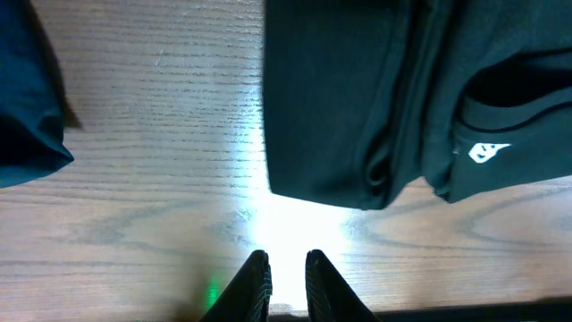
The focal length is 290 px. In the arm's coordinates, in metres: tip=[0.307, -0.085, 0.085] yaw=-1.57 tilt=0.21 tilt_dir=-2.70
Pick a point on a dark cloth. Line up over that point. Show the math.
Dark cloth: at (34, 155)
Going straight down, the gripper lands at: (272, 119)
Error right in the picture ≈ -0.116 m
Error up in the picture ≈ 0.002 m
Picture right, in the arm's axes = (cos(yaw), sin(yaw)) = (cos(-1.57), sin(-1.57)) = (0.001, -1.000)
Picture up, in the arm's axes = (-sin(yaw), cos(yaw)) = (1.000, 0.001)
Move = error right × picture right + error up × picture up = -0.116 × (0.001, -1.000) + 0.002 × (1.000, 0.001) = (0.002, 0.116) m
New position = tip + move = (0.307, -0.085) + (0.002, 0.116) = (0.309, 0.031) m
Length of the move = √(0.002² + 0.116²) = 0.116 m
Lined up before moving (within 0.02 m)? 0.116 ≥ 0.02, so no
